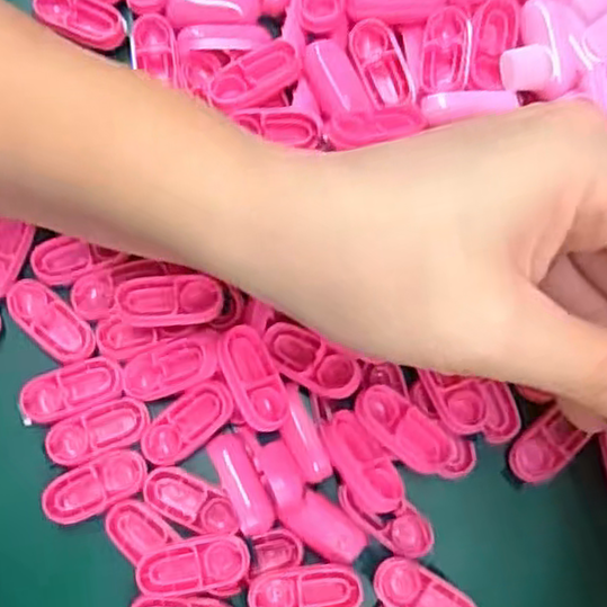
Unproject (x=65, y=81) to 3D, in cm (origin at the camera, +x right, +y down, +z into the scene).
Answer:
(-6.1, -5.6, 20.3)

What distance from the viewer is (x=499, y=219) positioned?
6.64 inches

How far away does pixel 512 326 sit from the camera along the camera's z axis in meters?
0.172

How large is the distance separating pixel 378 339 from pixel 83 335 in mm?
122

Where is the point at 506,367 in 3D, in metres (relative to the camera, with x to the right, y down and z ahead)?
(0.045, 0.014, 0.174)

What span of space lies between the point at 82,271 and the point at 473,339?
147 mm

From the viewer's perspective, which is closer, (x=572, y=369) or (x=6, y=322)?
(x=572, y=369)

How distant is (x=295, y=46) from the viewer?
27.0cm

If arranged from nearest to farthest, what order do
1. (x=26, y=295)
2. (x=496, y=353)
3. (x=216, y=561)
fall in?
(x=496, y=353) → (x=216, y=561) → (x=26, y=295)

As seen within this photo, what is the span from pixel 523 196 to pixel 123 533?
160 mm

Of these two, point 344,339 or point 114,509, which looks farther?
point 114,509

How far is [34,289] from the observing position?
0.864 ft

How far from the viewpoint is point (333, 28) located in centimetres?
27.3

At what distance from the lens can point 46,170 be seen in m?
0.201

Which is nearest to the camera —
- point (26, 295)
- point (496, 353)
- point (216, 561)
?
point (496, 353)

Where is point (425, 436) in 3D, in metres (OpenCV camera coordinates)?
(0.038, 0.042, 0.244)

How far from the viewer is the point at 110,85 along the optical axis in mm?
203

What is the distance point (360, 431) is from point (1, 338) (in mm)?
126

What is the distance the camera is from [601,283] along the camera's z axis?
0.661 ft

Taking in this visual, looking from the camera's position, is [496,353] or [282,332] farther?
[282,332]

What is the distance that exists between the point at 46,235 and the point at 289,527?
0.127 meters

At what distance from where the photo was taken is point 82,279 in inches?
10.37
